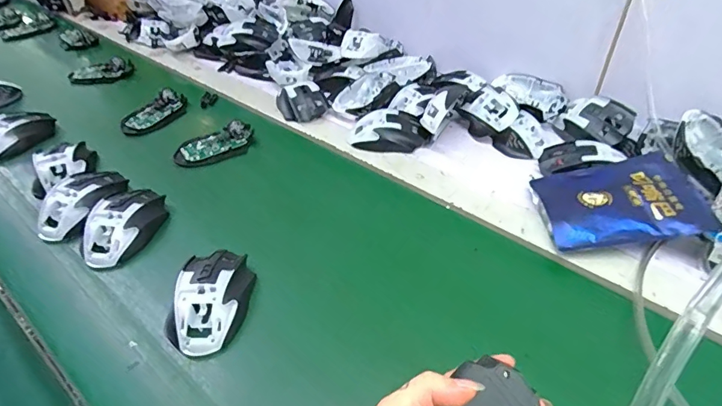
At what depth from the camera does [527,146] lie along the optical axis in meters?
0.614

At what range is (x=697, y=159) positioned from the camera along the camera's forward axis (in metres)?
0.533

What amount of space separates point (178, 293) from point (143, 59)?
65.4cm

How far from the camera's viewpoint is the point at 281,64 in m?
0.839

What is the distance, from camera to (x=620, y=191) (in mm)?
506

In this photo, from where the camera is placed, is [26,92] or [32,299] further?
[26,92]

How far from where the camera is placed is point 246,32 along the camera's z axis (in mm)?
842

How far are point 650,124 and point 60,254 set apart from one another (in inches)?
29.00

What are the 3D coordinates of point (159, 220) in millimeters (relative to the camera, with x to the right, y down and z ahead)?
(-243, 21, 545)

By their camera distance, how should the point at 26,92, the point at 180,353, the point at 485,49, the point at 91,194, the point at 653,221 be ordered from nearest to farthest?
the point at 180,353 < the point at 653,221 < the point at 91,194 < the point at 485,49 < the point at 26,92

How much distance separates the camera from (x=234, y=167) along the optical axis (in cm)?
67.0

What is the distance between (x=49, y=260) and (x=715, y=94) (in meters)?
0.821

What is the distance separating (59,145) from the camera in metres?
0.623

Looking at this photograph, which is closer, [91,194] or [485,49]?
[91,194]

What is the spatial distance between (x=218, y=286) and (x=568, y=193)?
0.398 meters

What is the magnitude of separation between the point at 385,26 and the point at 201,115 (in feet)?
1.280

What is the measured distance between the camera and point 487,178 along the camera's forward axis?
23.56 inches

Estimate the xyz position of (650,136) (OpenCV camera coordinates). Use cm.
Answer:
(36.9, -8.4, 57.4)

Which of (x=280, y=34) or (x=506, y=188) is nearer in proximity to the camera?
(x=506, y=188)

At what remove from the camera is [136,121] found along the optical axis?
0.716 metres

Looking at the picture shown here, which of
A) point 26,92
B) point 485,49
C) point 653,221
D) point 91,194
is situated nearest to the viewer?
point 653,221

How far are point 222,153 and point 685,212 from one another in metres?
0.581

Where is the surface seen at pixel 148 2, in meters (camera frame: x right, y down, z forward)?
(-0.480, -0.454, 1.019)
